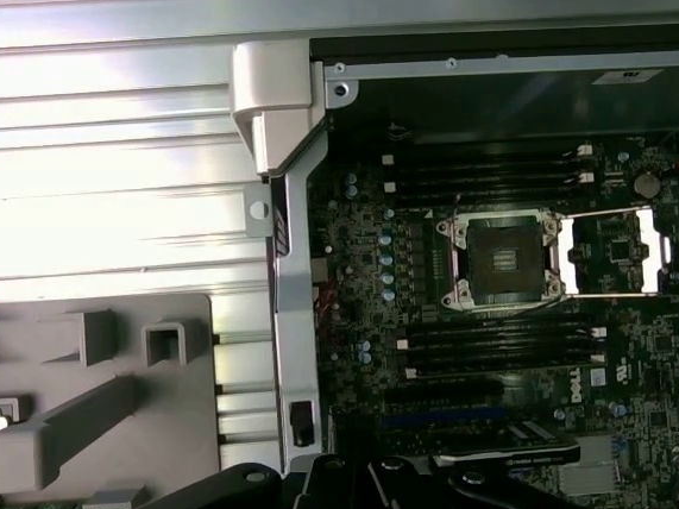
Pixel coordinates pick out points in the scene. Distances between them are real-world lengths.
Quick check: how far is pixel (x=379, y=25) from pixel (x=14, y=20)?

11.4 inches

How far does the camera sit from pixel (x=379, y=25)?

14.9 inches

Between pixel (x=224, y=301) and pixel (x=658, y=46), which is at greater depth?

pixel (x=224, y=301)

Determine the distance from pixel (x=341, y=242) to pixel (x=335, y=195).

1.4 inches

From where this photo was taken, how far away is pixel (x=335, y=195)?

14.1 inches

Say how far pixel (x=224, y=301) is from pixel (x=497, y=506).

11.8 inches

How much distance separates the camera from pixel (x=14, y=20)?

14.5 inches

